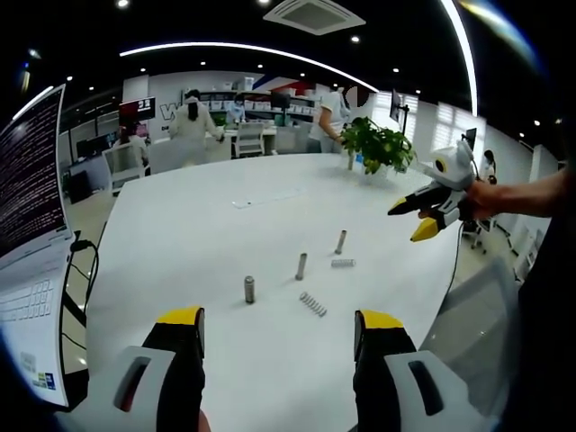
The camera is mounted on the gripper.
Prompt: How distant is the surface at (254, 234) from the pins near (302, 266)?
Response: The distance separating the pins near (302, 266) and the surface at (254, 234) is roughly 17.4 centimeters.

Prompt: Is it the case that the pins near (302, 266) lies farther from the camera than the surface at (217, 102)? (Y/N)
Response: N

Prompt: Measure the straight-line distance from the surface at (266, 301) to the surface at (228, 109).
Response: Measured point to point, the surface at (266, 301) and the surface at (228, 109) are 464.1 centimeters apart.

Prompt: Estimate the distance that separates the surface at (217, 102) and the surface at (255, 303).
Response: Taking depth into account, the surface at (217, 102) and the surface at (255, 303) are 576.8 centimeters apart.

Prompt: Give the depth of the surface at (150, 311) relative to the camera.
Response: The depth of the surface at (150, 311) is 24.1 centimeters.

